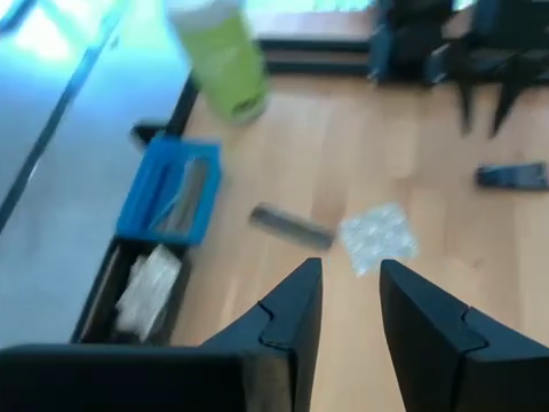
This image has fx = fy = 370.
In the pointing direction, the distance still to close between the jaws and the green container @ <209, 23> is 41 centimeters.
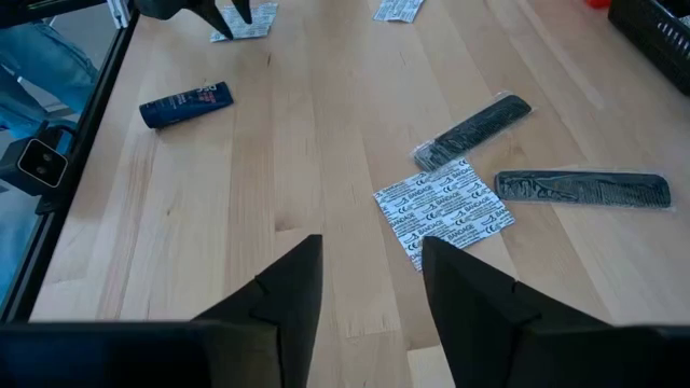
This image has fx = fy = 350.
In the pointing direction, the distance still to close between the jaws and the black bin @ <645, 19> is 27 centimeters.
